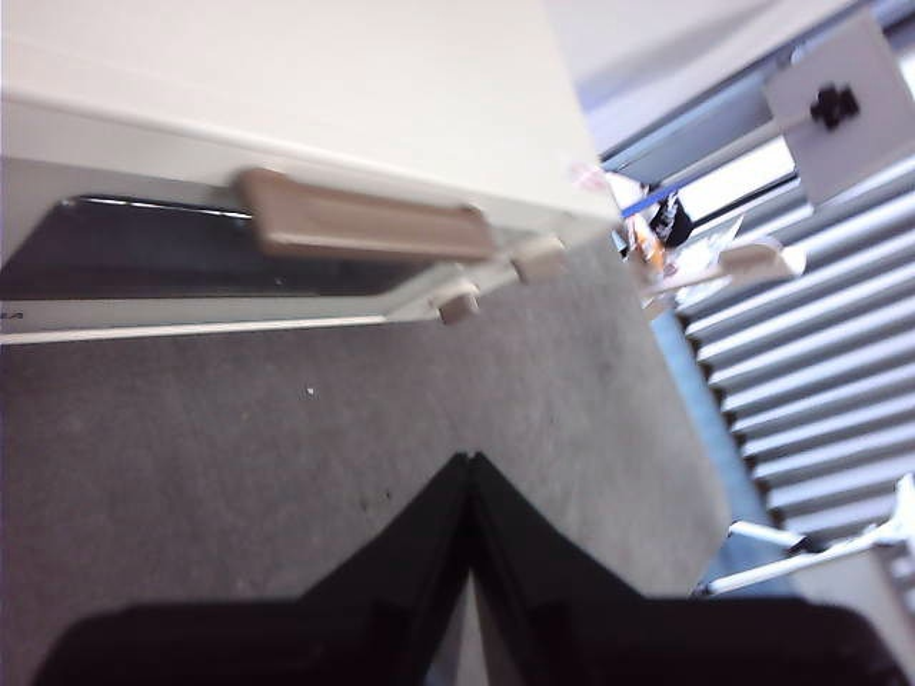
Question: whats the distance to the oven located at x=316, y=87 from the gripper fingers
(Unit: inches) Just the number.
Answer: 6.7

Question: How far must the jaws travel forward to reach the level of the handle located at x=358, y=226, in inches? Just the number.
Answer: 5.3

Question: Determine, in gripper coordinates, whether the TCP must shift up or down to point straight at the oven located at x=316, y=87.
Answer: up

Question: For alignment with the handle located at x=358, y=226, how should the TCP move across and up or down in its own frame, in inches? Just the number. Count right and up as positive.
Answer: -1.6, 1.1

